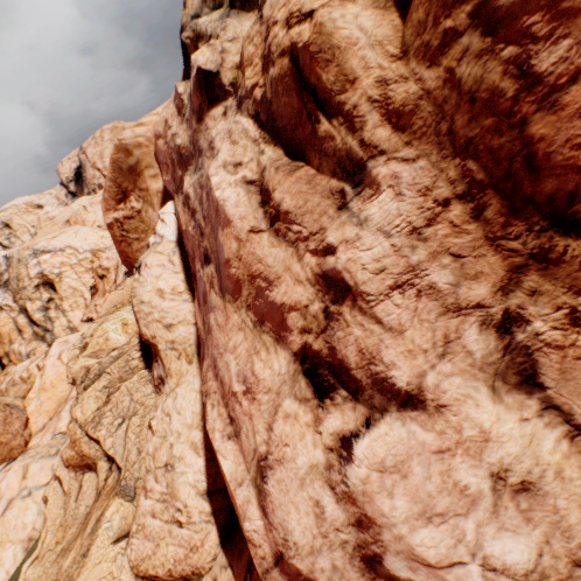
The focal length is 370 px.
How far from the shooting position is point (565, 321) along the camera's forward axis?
190 centimetres

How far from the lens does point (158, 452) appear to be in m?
5.07

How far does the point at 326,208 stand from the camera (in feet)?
8.86

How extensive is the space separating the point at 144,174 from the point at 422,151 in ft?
23.6

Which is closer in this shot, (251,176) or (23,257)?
(251,176)

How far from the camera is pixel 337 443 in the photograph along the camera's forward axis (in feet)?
8.23

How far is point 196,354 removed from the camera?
555 centimetres

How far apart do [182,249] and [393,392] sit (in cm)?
463

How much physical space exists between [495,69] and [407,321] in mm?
1369

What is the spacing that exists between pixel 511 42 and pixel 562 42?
0.68ft

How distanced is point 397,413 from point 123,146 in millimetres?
7833

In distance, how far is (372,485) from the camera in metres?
2.27

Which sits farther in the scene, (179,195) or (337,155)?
(179,195)

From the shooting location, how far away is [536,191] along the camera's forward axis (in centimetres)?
178

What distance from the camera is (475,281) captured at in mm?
2033

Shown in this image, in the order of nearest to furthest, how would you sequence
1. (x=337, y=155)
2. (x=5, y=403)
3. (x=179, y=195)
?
(x=337, y=155) < (x=179, y=195) < (x=5, y=403)

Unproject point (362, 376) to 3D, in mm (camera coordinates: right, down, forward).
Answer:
(467, 555, 2515)

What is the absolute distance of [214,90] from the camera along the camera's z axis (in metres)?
4.31

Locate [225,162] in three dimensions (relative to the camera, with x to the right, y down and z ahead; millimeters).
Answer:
(-663, -1305, 3692)

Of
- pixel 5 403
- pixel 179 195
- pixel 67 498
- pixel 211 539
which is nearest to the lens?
pixel 211 539

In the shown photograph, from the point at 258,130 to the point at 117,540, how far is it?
591cm

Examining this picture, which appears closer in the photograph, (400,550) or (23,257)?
(400,550)

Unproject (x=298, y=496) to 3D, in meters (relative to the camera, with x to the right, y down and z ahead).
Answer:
(0.05, 1.40, 2.68)
